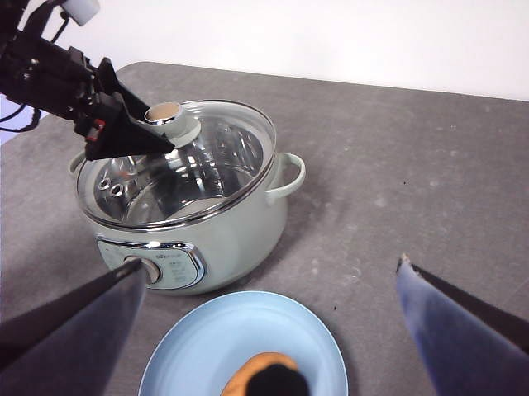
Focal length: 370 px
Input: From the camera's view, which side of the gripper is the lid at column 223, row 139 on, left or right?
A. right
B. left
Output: B
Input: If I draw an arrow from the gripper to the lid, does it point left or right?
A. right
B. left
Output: B
